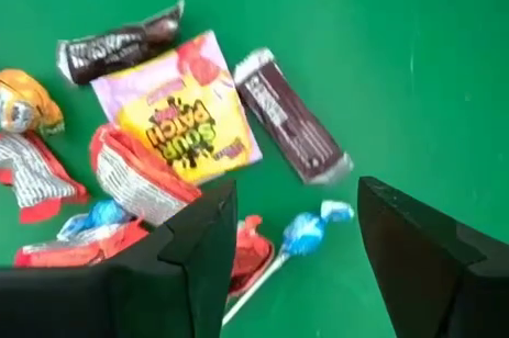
Input: Would a person facing the camera see the yellow flat pouch seen at column 178, row 127 to the left of the blue lollipop seen at column 298, row 235?
Output: no
Input: If someone crossed the yellow flat pouch seen at column 178, row 127 over to the gripper's opposite side, would it move left or right as seen by the camera?
Output: right
Input: Using screen coordinates where y increases downward, is the dy needed to move a cursor from the yellow flat pouch seen at column 178, row 127 to the blue lollipop seen at column 298, row 235 negative or positive?
Output: positive
Input: Which is nearer to bumping into the top border of the picture: the yellow flat pouch seen at column 178, row 127 or the blue lollipop seen at column 298, row 235?
Output: the yellow flat pouch
